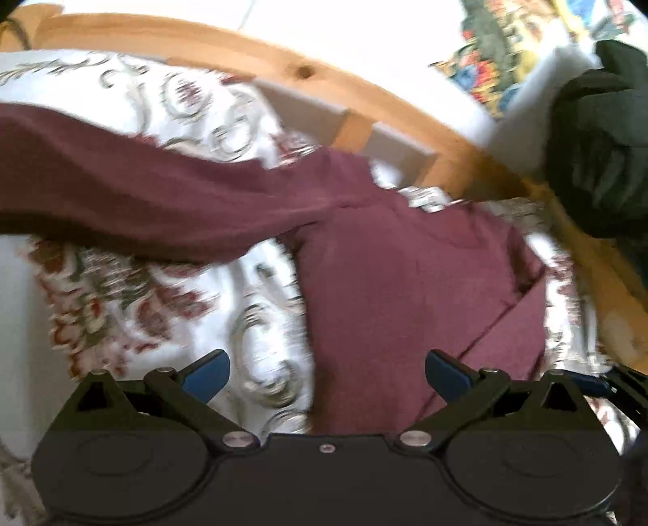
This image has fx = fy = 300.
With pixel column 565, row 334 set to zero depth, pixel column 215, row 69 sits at -109 millimetres.
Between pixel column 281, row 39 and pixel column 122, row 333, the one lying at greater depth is pixel column 281, row 39.
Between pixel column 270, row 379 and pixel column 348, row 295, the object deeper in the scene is pixel column 348, row 295.
